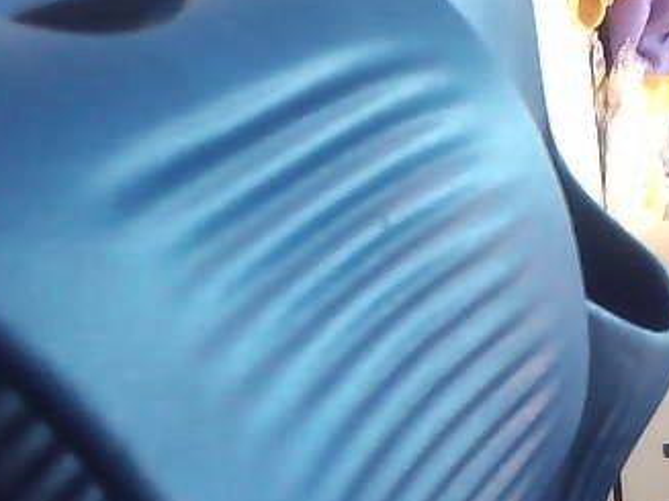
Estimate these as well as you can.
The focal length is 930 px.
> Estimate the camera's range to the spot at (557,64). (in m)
0.665 m
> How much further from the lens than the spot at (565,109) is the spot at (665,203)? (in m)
0.347 m
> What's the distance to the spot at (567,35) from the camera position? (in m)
0.708 m
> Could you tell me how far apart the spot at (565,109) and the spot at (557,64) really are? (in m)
0.036 m
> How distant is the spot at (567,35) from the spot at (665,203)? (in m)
0.393 m
